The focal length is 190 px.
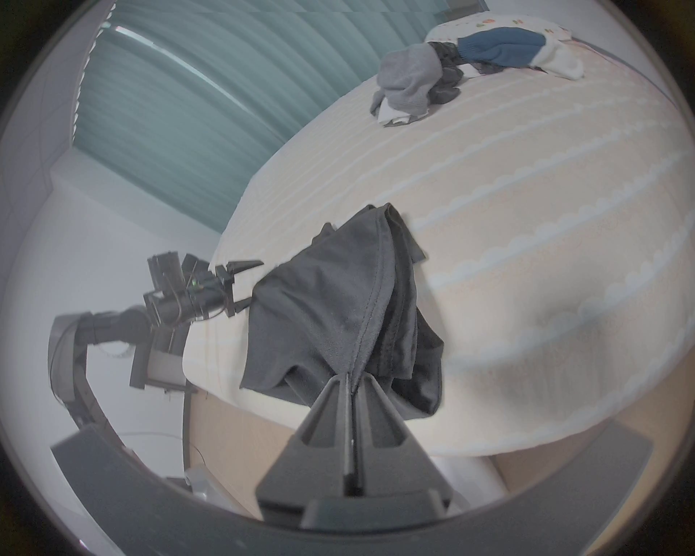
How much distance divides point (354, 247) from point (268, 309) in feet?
0.602

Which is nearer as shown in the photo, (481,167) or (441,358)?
(441,358)

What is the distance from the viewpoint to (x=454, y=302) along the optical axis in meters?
0.151

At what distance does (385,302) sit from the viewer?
14.0 cm

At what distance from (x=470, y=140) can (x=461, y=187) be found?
98 millimetres

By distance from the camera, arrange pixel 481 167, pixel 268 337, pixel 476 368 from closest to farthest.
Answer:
pixel 476 368 → pixel 481 167 → pixel 268 337

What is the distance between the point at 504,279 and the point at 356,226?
0.157m

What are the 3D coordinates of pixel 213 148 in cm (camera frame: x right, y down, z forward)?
(-122.5, -119.5, 127.6)

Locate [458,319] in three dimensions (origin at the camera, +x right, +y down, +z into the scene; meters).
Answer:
(0.094, 0.034, 0.143)

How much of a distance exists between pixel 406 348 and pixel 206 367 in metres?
0.588

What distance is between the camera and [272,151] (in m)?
1.406

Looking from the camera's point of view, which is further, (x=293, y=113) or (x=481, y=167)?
(x=293, y=113)

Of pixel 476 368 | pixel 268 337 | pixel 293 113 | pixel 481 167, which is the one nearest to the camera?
pixel 476 368

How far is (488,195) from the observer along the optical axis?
0.529 feet

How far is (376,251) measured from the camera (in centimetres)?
18.4

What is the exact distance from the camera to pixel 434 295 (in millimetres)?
165

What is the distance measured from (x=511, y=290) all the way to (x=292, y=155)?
937 millimetres

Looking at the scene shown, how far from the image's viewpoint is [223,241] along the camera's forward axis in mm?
902

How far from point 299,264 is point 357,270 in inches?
4.23

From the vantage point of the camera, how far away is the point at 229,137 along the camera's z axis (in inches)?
47.98

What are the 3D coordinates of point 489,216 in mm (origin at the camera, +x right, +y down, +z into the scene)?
(142, -62, 154)

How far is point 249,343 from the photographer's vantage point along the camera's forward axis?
29.4cm
